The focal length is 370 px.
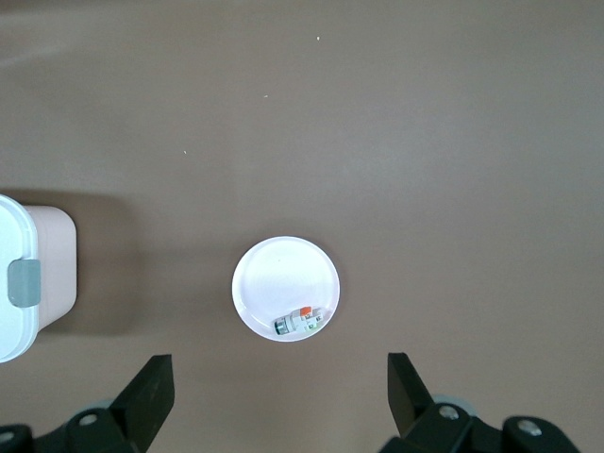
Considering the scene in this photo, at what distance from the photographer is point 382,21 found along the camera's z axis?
59.7 centimetres

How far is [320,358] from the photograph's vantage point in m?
0.652

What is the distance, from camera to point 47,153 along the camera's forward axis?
63.0 cm

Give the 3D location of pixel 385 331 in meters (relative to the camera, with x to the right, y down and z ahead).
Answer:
(0.143, 0.183, 0.644)

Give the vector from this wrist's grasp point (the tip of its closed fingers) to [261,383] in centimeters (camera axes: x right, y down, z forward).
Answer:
(-6.6, 22.2, 49.5)

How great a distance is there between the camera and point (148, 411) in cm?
12.6

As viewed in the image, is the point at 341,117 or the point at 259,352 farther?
the point at 259,352

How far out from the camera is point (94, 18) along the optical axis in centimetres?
60.8

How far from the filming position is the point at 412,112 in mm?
610

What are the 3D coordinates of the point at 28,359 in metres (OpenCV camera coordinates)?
(-0.506, 0.241, 0.664)

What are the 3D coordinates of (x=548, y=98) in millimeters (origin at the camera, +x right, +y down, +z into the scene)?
(407, -216, 602)

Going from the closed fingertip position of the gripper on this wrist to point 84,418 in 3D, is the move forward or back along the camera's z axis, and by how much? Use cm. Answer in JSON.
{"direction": "back", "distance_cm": 6.0}

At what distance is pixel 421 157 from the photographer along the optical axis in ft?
2.021

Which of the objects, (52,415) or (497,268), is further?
(52,415)

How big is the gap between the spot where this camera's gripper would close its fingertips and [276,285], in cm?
47.5

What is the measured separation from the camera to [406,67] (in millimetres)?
603

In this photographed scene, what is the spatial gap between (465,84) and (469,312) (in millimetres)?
390

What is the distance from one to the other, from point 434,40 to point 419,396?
631 mm

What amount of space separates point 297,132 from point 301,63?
114 mm

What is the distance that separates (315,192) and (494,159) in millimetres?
306

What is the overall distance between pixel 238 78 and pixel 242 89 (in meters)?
0.018

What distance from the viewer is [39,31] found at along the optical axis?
0.612m

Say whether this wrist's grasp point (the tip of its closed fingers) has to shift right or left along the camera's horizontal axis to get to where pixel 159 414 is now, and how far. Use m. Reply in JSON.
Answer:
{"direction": "left", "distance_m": 0.044}

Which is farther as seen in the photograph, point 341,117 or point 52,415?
point 52,415

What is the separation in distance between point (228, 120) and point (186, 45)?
14.2cm
